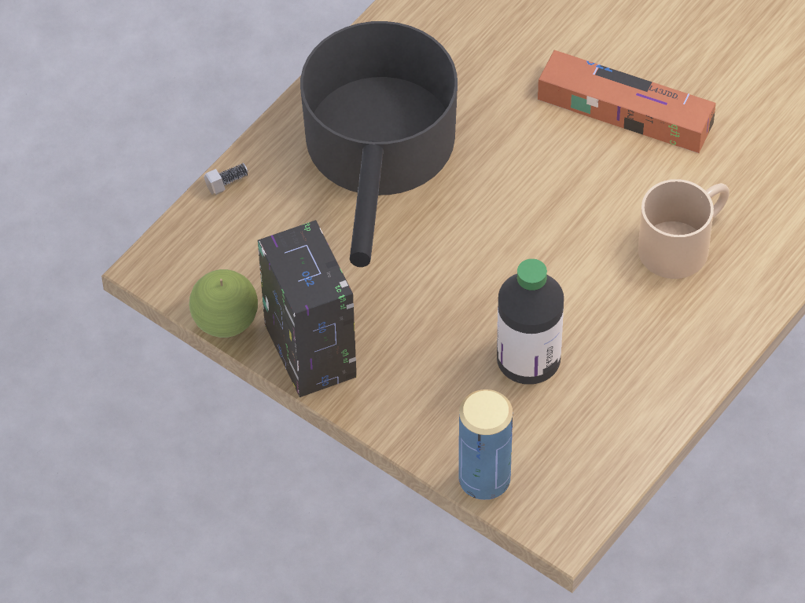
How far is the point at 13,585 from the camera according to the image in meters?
4.181

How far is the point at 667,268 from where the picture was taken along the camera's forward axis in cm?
334.4

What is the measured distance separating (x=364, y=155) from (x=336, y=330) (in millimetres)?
229

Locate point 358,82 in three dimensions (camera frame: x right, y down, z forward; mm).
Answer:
(-50, -245, 3510)

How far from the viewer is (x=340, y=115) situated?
348.4 centimetres

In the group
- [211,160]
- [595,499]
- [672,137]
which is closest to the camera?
[595,499]

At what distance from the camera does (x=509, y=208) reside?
3.414 m

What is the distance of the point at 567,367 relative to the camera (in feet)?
10.815

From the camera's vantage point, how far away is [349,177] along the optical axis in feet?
11.186

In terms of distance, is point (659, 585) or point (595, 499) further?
point (659, 585)

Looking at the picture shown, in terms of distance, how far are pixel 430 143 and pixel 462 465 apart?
1.303 feet

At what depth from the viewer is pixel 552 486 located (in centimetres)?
321.4

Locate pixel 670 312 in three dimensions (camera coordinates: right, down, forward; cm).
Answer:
(28.4, 1.1, 333.4)

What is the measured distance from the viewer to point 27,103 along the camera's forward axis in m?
4.642

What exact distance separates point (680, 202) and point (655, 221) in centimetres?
3.8

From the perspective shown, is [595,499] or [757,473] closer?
[595,499]

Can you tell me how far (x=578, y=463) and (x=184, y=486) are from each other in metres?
1.143

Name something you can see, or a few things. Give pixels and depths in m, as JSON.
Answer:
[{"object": "pot", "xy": [378, 115], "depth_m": 3.484}, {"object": "can", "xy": [485, 444], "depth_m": 3.112}]
